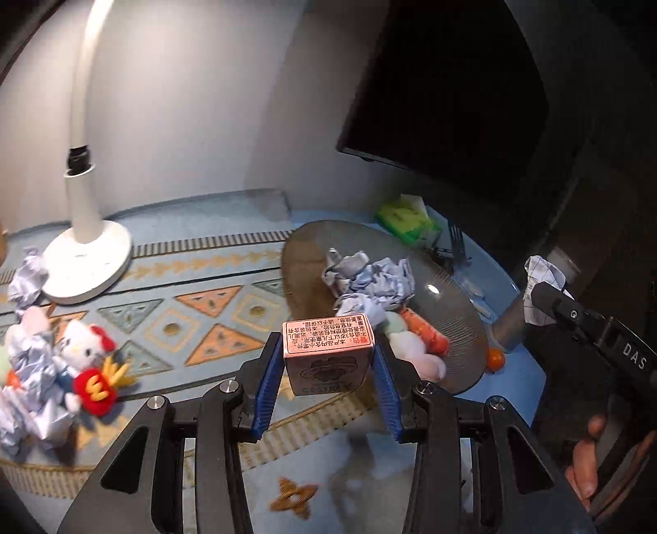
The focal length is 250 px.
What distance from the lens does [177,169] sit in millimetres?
317

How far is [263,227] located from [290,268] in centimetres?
19.1

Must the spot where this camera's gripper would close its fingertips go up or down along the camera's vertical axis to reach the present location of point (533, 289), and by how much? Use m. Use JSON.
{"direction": "up", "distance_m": 0.024}

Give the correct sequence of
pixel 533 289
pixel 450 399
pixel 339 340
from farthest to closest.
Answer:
1. pixel 533 289
2. pixel 339 340
3. pixel 450 399

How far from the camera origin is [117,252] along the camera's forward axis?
0.238 m

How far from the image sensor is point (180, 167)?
31.9 centimetres

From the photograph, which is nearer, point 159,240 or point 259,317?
point 259,317

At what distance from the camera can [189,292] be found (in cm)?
26.3

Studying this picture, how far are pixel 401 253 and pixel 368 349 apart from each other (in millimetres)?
296

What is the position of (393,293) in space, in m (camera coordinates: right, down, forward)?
(0.082, 0.023, 0.296)

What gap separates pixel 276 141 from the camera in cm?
37.5

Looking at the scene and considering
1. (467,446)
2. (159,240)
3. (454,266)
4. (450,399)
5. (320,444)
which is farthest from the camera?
(454,266)

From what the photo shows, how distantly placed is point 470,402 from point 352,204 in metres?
0.537

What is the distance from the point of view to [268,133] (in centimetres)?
35.9

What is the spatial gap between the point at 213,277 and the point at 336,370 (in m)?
0.233

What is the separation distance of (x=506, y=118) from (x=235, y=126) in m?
0.659

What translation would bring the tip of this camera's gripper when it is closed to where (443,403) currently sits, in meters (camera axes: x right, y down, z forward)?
(0.038, 0.007, -0.063)

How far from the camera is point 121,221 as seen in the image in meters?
0.296

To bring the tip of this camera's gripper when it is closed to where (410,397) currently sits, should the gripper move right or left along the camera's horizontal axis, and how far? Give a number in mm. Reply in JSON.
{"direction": "right", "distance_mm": 29}

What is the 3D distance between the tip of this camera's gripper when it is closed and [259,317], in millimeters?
161

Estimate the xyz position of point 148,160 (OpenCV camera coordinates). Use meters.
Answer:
(-0.263, -0.169, 0.279)

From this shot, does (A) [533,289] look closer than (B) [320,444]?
Yes

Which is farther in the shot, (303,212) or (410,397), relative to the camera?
(303,212)

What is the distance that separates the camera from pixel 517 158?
58.9 cm

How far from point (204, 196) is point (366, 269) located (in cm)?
29.0

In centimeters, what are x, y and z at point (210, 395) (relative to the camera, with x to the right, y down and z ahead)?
(-3.8, 4.1, 7.2)

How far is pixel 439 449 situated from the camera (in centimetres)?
5.0
